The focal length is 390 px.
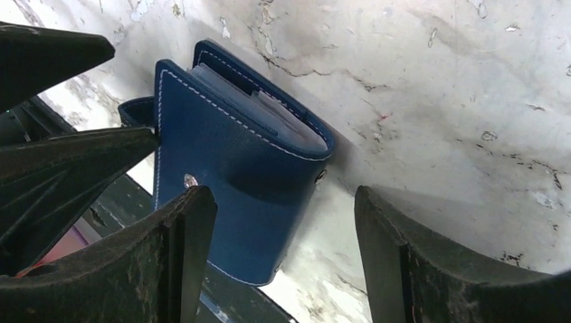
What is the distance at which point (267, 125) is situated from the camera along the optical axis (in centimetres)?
14.1

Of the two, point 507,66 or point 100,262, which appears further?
point 507,66

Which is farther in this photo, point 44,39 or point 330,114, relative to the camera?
point 44,39

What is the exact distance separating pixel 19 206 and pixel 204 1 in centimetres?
10.6

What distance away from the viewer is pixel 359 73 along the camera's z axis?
0.127m

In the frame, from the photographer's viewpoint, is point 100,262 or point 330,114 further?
point 330,114

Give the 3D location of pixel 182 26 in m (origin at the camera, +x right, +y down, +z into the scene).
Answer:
(-0.046, -0.060, 0.174)

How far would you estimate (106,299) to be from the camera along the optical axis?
0.069 m

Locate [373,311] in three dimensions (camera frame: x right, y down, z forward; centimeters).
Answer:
(2.6, 4.5, 11.9)

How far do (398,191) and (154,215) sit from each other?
8.2 cm

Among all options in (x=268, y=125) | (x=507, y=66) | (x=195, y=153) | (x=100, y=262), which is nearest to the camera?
(x=100, y=262)

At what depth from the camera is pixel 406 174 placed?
134 mm

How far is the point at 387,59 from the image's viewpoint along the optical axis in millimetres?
119

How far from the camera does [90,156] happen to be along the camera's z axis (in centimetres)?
15.3

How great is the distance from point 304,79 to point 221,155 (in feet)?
0.147

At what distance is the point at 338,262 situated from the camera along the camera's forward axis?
7.11 inches

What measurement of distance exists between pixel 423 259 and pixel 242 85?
105mm

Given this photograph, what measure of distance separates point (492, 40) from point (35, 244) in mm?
183

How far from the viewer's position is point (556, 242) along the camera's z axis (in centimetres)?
11.1

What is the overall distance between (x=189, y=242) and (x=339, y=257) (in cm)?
8.2

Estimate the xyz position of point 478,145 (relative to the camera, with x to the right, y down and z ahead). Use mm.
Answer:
(57, -5, 113)

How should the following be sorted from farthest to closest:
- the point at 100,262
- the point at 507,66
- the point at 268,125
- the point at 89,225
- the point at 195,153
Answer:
the point at 89,225
the point at 195,153
the point at 268,125
the point at 507,66
the point at 100,262

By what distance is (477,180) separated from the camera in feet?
0.388
